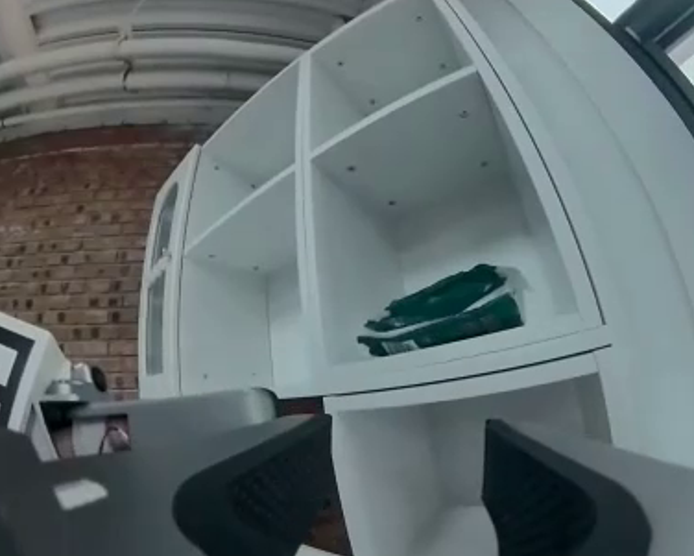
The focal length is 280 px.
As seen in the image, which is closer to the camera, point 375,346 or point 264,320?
point 375,346

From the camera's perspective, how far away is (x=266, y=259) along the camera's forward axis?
27.45 inches

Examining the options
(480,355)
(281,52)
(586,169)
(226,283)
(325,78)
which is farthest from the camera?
(281,52)

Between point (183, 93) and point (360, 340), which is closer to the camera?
point (360, 340)

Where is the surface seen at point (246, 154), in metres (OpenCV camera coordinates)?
(-0.288, -0.339, 0.745)

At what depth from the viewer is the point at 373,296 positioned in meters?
0.419

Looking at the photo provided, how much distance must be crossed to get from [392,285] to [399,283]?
30 millimetres

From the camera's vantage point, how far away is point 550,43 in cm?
33.1

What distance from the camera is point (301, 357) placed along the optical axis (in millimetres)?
655

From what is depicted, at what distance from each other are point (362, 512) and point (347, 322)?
224 millimetres

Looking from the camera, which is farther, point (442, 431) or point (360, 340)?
point (442, 431)

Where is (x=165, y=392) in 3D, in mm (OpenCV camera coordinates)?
(-402, 240, 549)

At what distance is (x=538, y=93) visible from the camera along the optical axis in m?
0.385

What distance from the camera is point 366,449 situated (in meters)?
0.294

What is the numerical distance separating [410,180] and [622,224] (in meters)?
0.341

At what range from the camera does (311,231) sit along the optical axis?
0.357 m

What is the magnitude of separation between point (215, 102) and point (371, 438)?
149.2 centimetres

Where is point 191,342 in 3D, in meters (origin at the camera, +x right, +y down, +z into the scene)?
(-0.337, 0.134, 0.573)

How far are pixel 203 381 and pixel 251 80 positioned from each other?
3.981 ft

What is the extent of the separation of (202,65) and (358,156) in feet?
3.884

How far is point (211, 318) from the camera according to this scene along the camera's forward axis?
24.78 inches

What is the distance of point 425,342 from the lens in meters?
0.235

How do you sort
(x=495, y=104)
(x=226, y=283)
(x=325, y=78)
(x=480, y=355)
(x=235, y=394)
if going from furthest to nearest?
(x=226, y=283) → (x=325, y=78) → (x=495, y=104) → (x=480, y=355) → (x=235, y=394)
